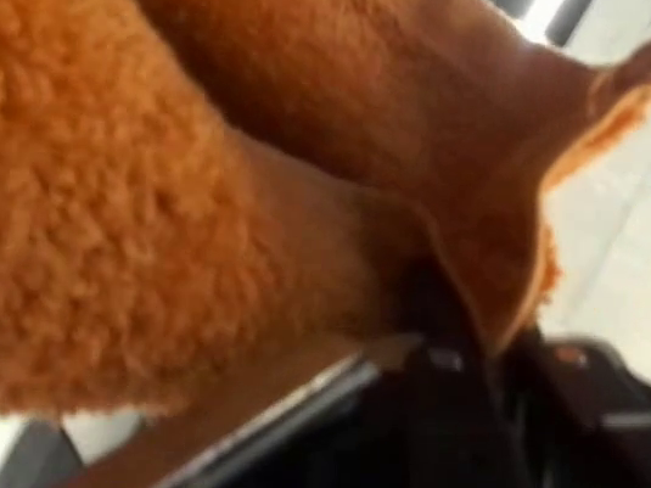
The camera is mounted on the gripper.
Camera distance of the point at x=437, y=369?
Roughly 0.117 meters.

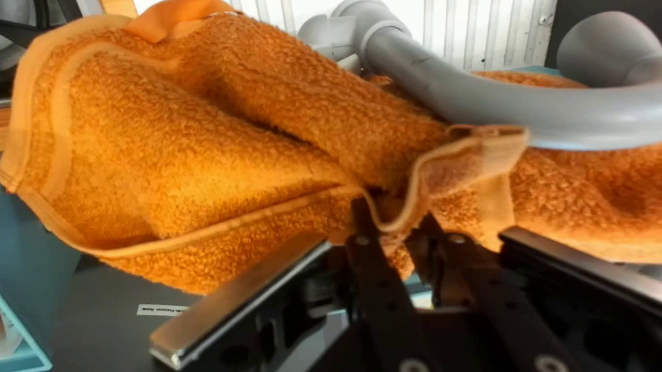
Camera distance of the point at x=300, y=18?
Roughly 0.264 meters.

